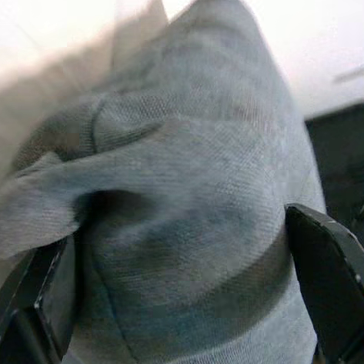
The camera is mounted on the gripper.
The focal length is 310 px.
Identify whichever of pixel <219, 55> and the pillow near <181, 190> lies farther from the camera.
Pixel <219, 55>

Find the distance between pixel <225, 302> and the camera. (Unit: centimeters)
8.8 cm

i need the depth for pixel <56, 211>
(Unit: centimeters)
7.2 cm

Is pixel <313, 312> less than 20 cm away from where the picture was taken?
Yes

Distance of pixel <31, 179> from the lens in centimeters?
6.7 cm

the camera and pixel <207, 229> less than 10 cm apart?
Yes

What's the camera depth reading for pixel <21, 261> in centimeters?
7.4 cm

